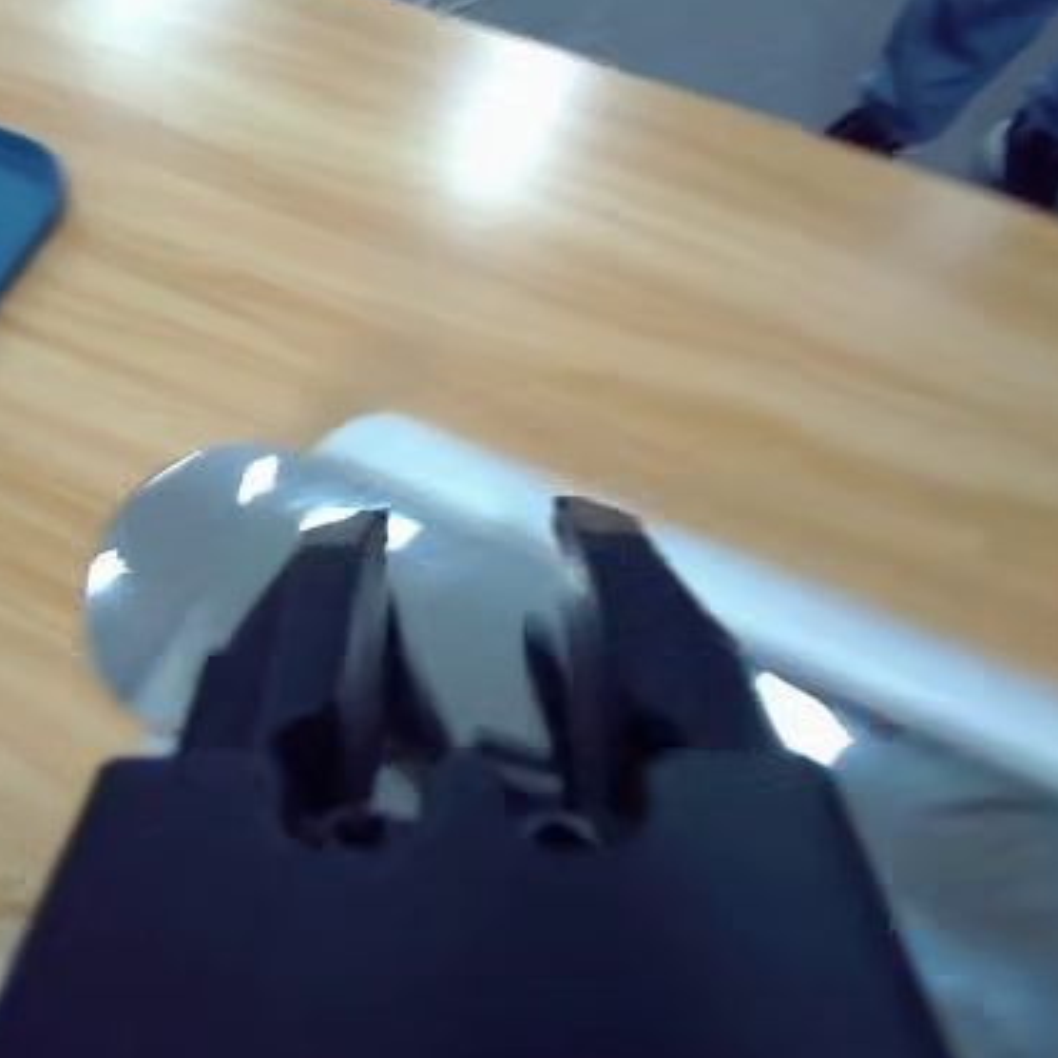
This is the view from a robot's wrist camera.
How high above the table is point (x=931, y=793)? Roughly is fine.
219 mm.
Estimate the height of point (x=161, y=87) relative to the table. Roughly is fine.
0 mm.
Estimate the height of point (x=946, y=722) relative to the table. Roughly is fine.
215 mm.
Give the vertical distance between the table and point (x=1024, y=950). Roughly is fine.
220 mm.
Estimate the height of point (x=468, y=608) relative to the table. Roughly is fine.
229 mm.
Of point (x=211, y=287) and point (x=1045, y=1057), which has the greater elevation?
Point (x=1045, y=1057).
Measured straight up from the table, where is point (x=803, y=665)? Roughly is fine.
215 mm.
